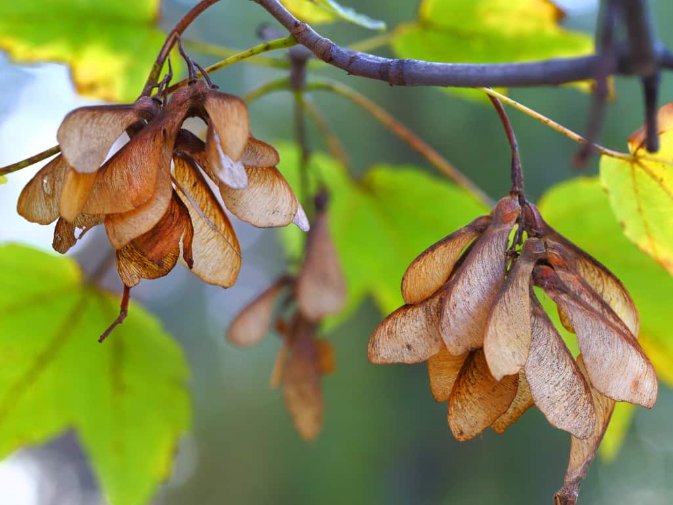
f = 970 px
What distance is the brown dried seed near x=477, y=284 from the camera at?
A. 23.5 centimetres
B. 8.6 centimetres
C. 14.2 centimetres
C
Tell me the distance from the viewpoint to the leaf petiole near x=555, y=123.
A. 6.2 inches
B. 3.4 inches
A
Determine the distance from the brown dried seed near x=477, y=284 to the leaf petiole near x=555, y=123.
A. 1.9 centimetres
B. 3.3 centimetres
B
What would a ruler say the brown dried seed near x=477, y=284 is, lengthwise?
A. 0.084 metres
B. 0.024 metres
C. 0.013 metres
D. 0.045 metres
B
